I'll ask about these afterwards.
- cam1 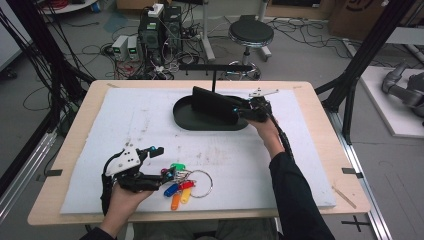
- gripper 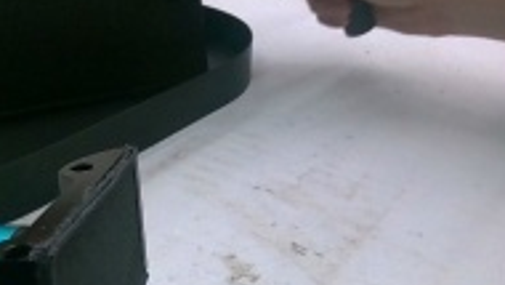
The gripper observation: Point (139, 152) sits 33.1 cm from the camera.
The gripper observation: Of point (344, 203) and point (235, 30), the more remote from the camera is point (235, 30).
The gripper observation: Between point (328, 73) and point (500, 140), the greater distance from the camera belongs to point (328, 73).
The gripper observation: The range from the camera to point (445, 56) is 47.0 cm.
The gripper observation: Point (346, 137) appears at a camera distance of 35.4 cm.
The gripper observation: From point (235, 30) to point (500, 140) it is 20.7 cm.
